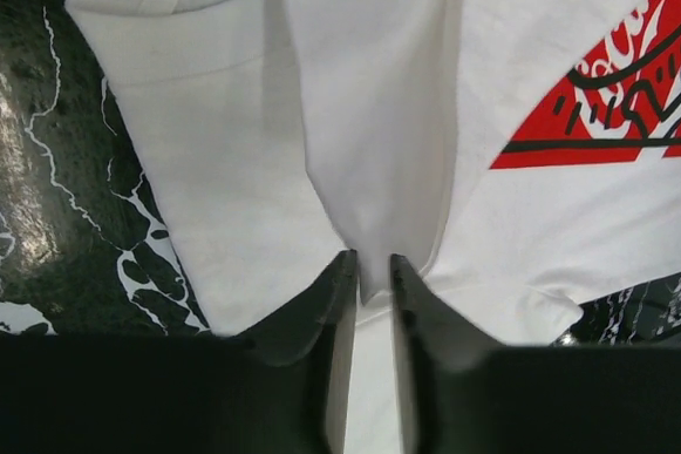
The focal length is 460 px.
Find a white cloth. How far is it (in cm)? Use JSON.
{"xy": [204, 82], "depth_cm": 17.9}
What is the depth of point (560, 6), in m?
0.23
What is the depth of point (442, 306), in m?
0.10
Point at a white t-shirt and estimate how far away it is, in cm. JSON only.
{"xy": [438, 26], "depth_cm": 21.4}
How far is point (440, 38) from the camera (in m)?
0.22
